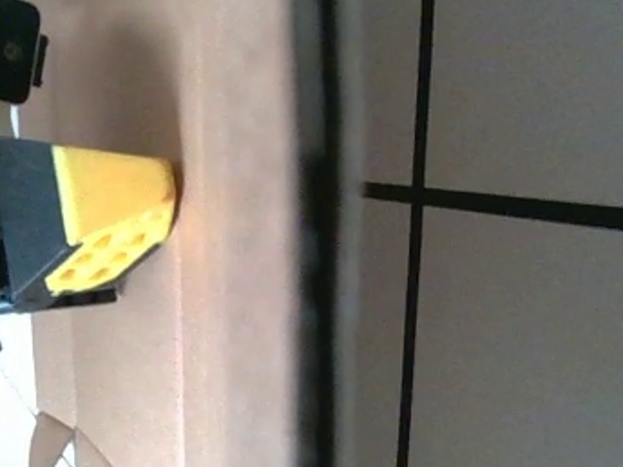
1. Find the distance between pixel column 24, row 388 and the camera.
[A] 0.279 m [B] 1.054 m [C] 0.542 m [D] 0.143 m
[C] 0.542 m
2. Need depth of pixel column 368, row 216 from the camera.
[A] 0.095 m [B] 0.177 m [C] 0.051 m [D] 0.330 m
[B] 0.177 m
3. Tell which is farther away: pixel column 417, row 402 or pixel column 138, row 466.
[A] pixel column 138, row 466 [B] pixel column 417, row 402
[A] pixel column 138, row 466
